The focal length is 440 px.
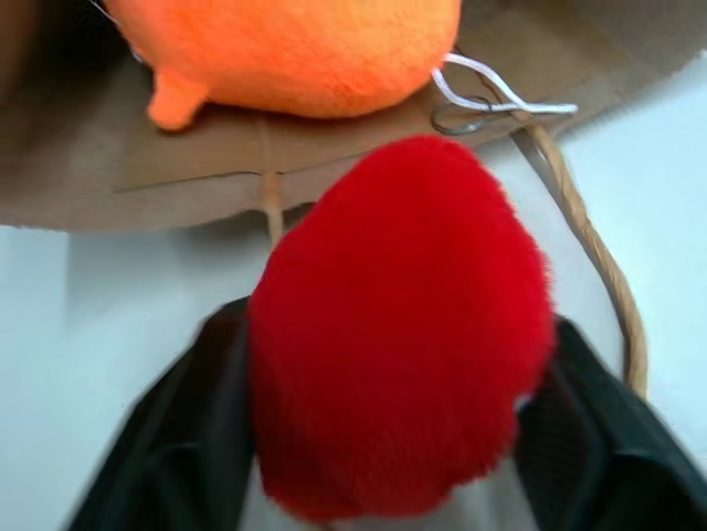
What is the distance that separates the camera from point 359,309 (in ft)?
0.23

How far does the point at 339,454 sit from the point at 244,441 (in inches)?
0.65

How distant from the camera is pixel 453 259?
6.8 centimetres

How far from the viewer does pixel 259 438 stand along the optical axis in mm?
74

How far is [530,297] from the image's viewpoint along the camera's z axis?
0.07 metres

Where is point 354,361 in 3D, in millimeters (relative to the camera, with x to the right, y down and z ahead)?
(1, 15, 66)

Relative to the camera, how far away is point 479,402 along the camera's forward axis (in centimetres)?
6.2

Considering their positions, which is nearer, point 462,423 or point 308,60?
point 462,423

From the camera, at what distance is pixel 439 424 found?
0.06 metres

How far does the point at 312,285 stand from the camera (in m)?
0.07

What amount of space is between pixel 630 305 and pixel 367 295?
7.2cm

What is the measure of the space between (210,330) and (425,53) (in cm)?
9.3

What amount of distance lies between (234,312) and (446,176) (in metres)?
0.04

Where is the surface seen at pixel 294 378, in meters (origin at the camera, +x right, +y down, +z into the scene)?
(-0.008, 0.018, 0.069)

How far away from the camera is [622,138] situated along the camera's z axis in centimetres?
12.9

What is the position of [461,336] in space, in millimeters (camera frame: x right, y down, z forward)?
(17, 10, 64)

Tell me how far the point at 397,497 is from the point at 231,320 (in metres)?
0.04

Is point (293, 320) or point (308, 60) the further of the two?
point (308, 60)

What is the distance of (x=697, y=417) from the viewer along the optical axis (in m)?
0.09

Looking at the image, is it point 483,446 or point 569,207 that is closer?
point 483,446

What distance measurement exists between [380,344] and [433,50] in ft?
0.30
